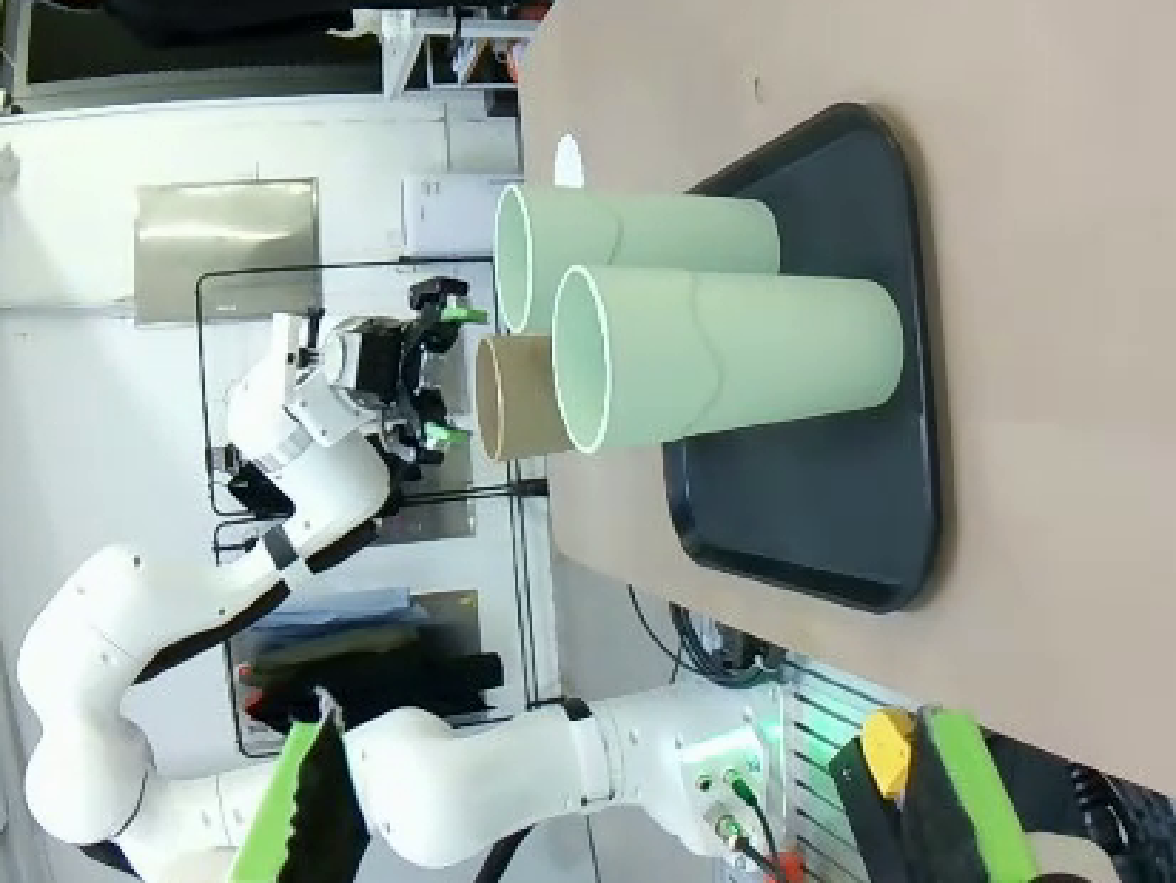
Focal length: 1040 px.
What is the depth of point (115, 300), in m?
3.915
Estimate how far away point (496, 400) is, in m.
0.671
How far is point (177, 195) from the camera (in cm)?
397.7
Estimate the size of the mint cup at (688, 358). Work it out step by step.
Real span ≈ 17.3 cm
Opposite edges: (553, 358), (904, 358)
Span in the image = 904 − 553 = 351 px
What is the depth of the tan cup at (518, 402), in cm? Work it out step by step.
Real span ≈ 7.8 cm
Opposite edges: (507, 336), (527, 454)
Span in the image = √((527 − 507)² + (454 − 336)²) = 120 px
Depth = focal length × real span ÷ span in the image = 1040 × 7.8 ÷ 120 = 67.6 cm
